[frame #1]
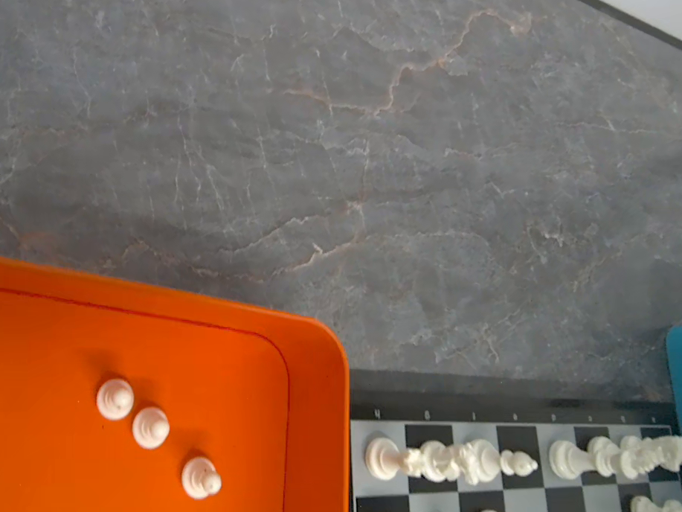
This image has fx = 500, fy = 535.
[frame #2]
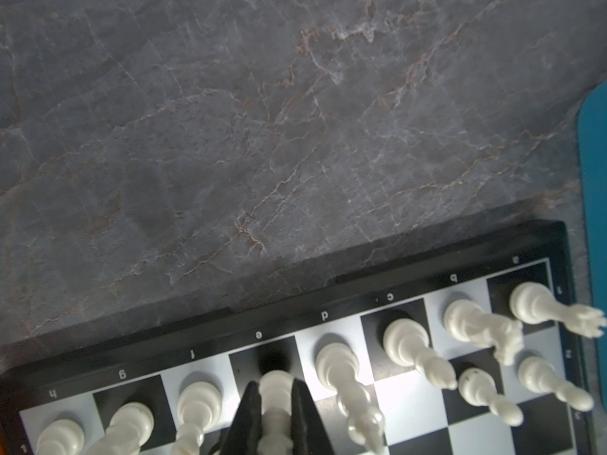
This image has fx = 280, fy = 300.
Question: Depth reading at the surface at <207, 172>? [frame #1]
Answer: Roughly 10.2 inches.

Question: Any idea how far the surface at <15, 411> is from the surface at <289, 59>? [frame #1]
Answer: Roughly 9.3 inches.

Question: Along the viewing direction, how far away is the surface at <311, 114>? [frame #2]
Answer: Roughly 5.5 inches.

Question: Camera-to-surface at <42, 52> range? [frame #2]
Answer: Roughly 4.7 inches.

